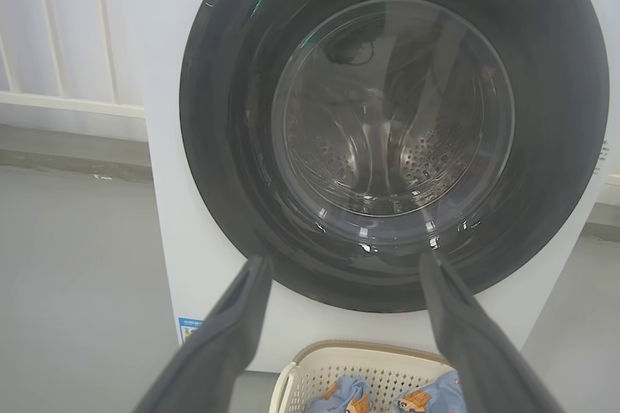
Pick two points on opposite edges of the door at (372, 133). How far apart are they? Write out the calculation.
Actual size ≈ 48.7 cm
Edges: (181, 133), (603, 133)
Size in the image = 603 - 181 = 422 px
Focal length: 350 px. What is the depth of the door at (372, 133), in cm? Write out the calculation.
Depth = focal length * actual size / size in the image = 350 * 48.7 / 422 = 40.4 cm
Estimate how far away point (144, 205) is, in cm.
115.8
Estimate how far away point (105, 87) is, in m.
1.235
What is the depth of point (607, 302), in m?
1.033
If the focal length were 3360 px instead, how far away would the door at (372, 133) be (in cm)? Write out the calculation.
Depth = focal length * actual size / size in the image = 3360 * 48.7 / 422 = 387.8 cm
